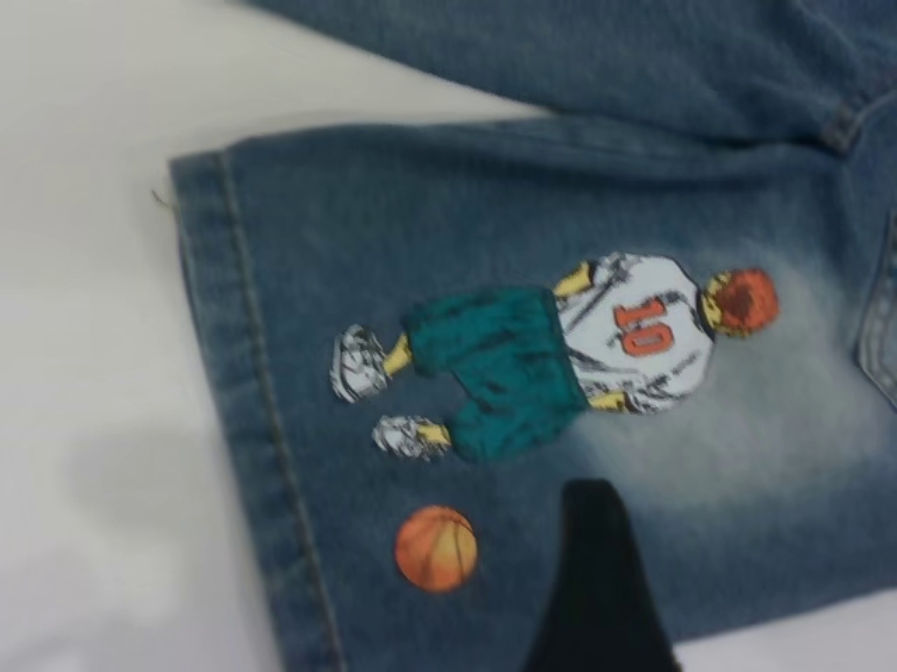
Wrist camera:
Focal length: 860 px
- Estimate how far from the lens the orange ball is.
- Maybe 26.2 cm.
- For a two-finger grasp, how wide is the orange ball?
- It's about 2.5 cm across.
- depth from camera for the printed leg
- Depth: 28.2 cm.
